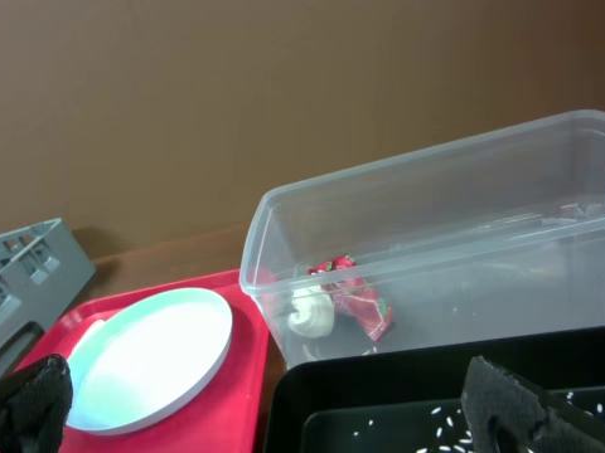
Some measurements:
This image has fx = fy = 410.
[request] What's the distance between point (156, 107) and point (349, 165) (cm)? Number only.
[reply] 28.5
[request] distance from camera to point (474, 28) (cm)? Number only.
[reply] 50.5
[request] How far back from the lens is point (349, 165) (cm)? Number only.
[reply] 59.1
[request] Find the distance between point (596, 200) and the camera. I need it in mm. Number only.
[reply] 397
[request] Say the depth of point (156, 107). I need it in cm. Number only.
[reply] 56.0
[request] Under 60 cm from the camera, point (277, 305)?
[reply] yes
